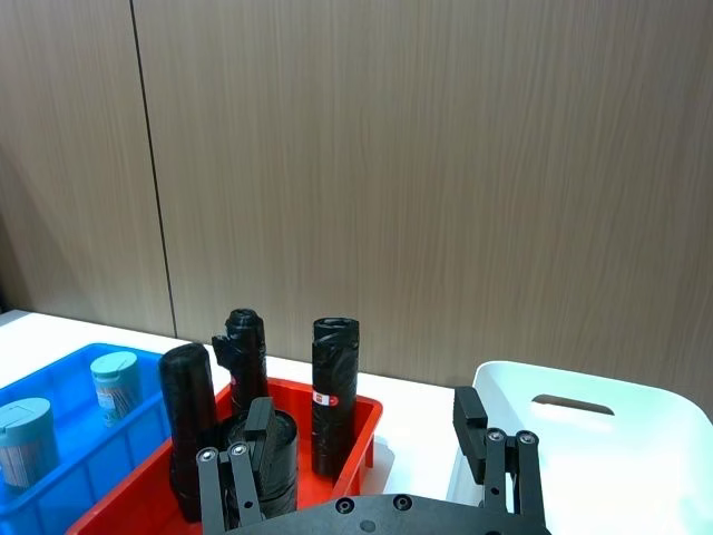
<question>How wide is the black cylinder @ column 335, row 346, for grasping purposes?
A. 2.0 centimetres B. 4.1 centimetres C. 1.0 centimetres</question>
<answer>B. 4.1 centimetres</answer>
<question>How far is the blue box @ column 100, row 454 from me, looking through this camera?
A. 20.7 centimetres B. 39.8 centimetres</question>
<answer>B. 39.8 centimetres</answer>
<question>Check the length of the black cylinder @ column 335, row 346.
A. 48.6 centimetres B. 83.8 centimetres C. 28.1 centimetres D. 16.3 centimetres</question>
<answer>D. 16.3 centimetres</answer>
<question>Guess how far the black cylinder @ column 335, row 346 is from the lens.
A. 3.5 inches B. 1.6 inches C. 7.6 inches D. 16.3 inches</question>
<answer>D. 16.3 inches</answer>
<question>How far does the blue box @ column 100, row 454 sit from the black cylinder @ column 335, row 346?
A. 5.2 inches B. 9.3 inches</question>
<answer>B. 9.3 inches</answer>
